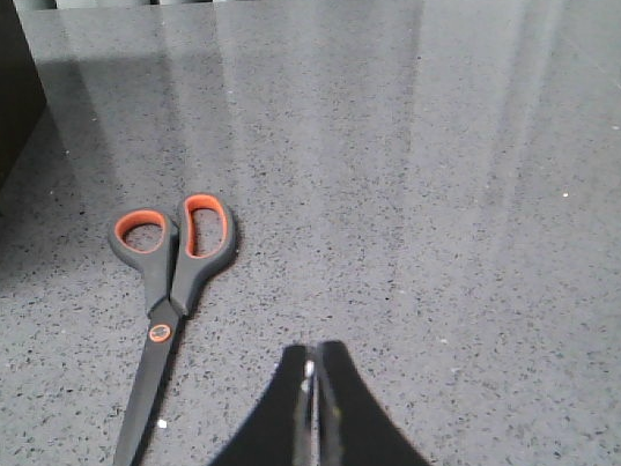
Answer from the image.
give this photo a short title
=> scissors on a speckled countertop
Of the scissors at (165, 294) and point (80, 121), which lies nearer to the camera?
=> the scissors at (165, 294)
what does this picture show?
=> a pair of closed grey scissors with orange-lined handles lies on a speckled grey surface, with dark gripper tips poking in at the bottom.
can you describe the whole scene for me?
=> a speckled grey surface fills most of the view, and it's mostly empty on the right. a pair of dark grey scissors with orange inside the handle loops lies on the left, blades pointing toward the bottom of the photo. dark gripper fingers show at the bottom edge, and part of something dark brown sits at the upper left.
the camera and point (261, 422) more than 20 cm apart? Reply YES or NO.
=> NO
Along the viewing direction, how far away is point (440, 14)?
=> 65.3 cm
